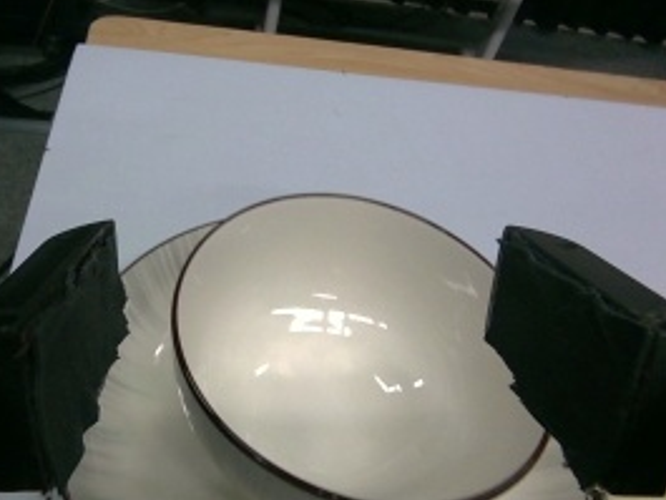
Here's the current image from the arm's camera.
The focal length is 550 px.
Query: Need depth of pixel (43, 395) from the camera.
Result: 6.4 cm
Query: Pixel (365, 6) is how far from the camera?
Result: 220.0 cm
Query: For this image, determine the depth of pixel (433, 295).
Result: 21.1 cm
